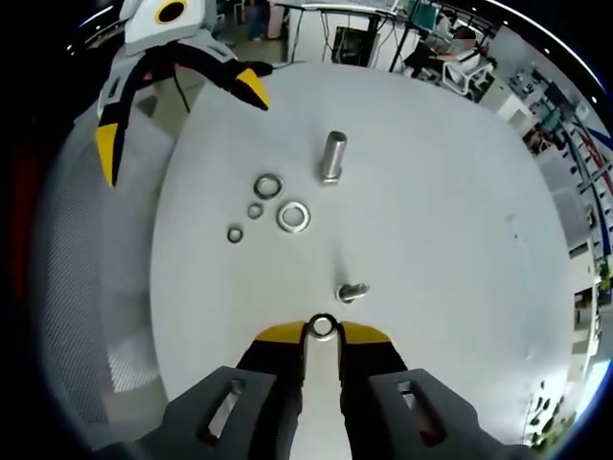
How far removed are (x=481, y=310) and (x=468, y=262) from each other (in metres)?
0.075

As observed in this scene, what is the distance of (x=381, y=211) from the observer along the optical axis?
230 millimetres

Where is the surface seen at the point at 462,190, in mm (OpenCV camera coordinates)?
(241, -72, 263)

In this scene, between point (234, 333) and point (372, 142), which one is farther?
point (372, 142)

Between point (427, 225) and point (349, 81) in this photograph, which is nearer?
point (427, 225)

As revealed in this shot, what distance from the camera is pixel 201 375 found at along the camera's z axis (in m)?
0.147

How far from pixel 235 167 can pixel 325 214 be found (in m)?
0.130

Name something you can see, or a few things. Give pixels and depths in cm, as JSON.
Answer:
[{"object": "small bolt", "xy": [351, 290], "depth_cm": 15.7}]

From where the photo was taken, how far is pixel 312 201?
0.740 feet

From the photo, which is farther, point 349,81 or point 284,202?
point 349,81

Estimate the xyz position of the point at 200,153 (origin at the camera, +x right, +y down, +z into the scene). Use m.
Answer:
(-0.162, -0.114, 0.239)

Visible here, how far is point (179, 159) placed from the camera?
23.4 centimetres

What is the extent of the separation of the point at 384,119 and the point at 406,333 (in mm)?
327

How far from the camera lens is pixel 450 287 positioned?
20.5 cm

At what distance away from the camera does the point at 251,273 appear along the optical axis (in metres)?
0.192

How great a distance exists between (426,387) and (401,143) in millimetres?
322

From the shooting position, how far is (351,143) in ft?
0.870

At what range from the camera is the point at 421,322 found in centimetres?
18.8
